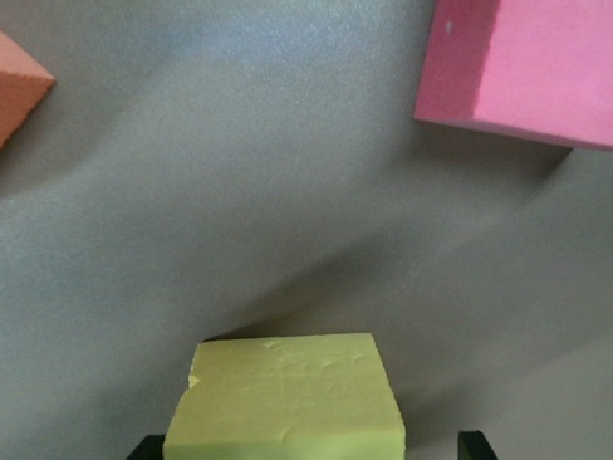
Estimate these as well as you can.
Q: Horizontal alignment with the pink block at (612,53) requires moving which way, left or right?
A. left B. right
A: B. right
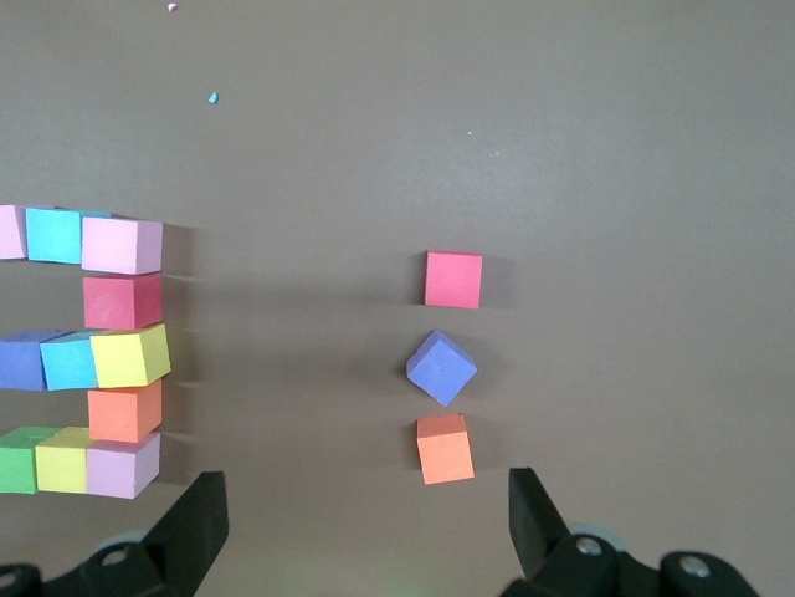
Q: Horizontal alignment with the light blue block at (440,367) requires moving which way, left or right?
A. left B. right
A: B. right
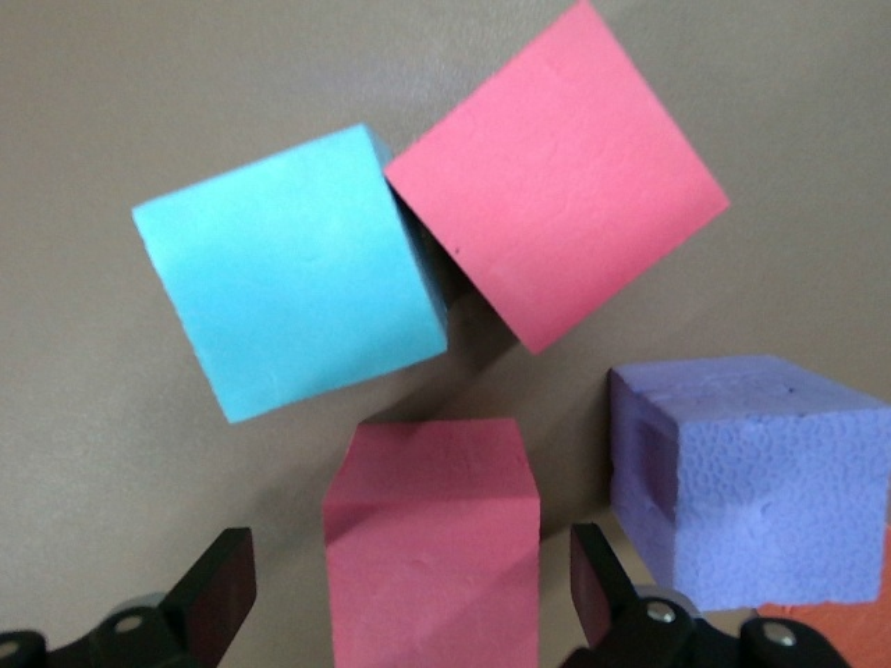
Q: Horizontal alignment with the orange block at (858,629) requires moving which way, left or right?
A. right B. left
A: A. right
